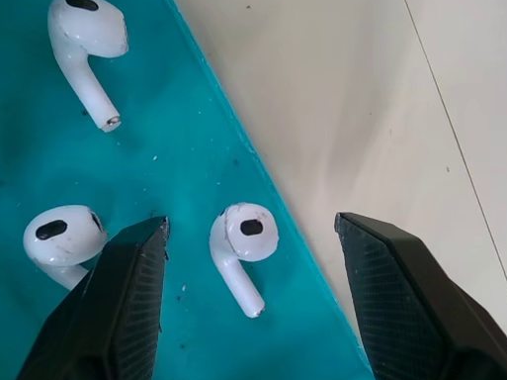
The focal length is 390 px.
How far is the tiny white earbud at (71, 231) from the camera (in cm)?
10.0
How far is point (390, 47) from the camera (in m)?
0.142
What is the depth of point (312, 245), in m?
0.139
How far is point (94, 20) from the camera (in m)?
0.100
